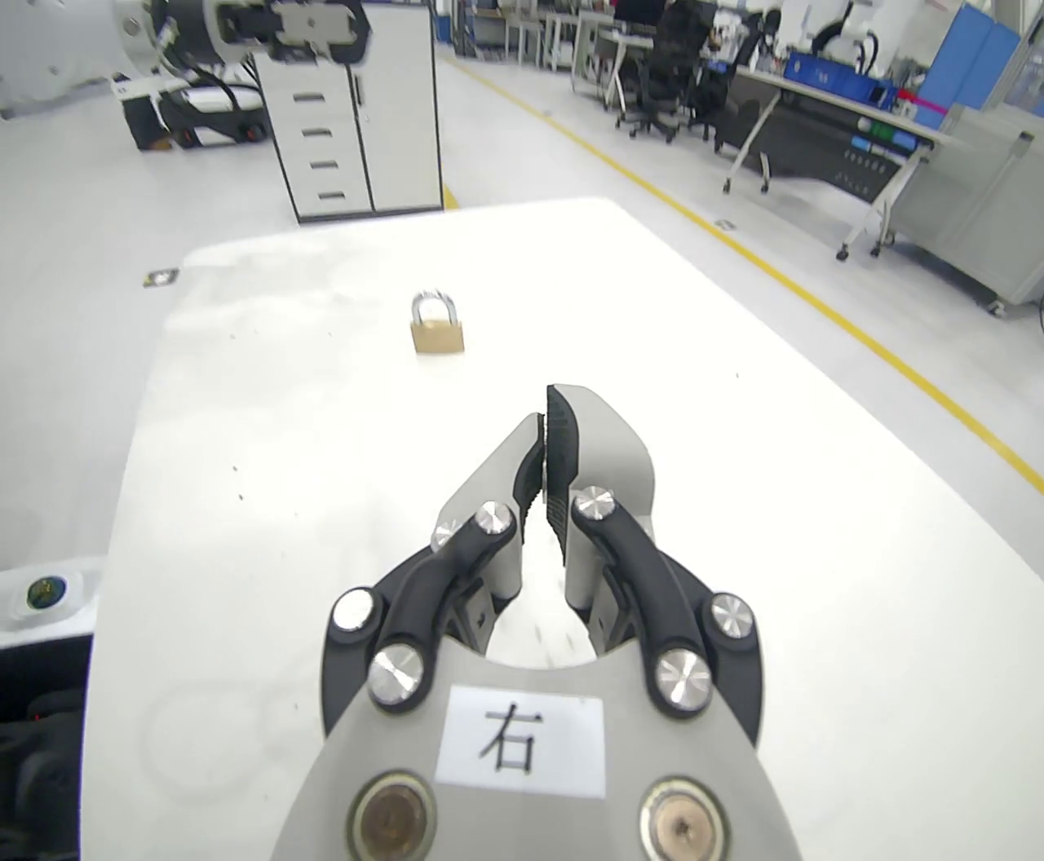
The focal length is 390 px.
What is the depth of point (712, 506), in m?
0.270
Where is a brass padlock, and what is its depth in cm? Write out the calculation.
Location: (433, 336)
Endpoints: (412, 322), (459, 322)
Size in pixels = 459 - 412 = 47 px
Physical size ≈ 4.3 cm
Distance = focal length * physical size / size in pixels = 390 * 4.3 / 47 = 35.7 cm
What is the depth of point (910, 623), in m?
0.221
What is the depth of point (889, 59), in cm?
397.5
